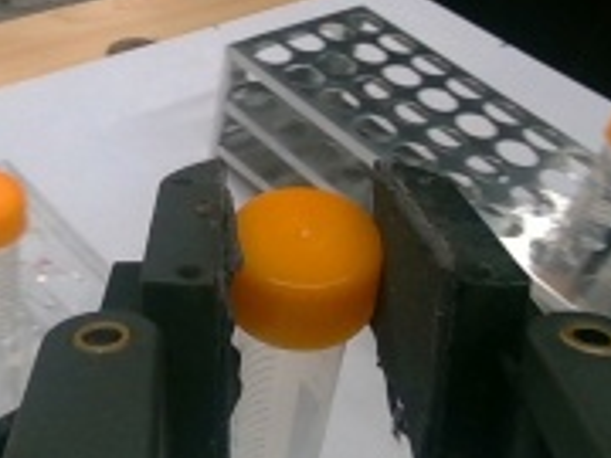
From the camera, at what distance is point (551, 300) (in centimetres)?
28.0

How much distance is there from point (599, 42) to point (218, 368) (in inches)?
47.54

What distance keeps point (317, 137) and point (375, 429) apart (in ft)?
0.466

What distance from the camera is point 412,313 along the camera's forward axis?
0.092 meters

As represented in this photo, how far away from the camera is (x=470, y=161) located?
0.329 metres

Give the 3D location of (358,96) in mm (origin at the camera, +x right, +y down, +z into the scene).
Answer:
(24, -62, 350)

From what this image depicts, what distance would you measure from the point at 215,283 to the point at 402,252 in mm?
30

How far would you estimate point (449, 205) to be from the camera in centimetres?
9.8

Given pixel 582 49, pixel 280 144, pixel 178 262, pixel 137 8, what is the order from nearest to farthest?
pixel 178 262 → pixel 280 144 → pixel 137 8 → pixel 582 49

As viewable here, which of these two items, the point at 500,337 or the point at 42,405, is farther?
the point at 500,337

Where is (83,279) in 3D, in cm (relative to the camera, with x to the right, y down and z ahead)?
(-7.3, 1.7, 23.7)

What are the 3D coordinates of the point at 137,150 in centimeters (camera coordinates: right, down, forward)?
(-9.3, -4.3, 40.1)

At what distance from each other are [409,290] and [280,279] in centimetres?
1.8

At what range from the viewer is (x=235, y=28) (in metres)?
0.523

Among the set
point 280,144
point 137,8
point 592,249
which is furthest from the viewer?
point 137,8

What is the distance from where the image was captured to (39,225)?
0.814ft

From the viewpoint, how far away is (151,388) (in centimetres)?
6.4

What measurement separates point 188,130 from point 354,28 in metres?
0.110

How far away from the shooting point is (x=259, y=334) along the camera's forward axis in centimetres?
10.7

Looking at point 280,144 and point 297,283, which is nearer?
point 297,283

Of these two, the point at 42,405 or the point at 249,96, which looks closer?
the point at 42,405

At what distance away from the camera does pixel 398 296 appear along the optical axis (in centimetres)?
9.9

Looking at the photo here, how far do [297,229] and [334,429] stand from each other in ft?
0.685
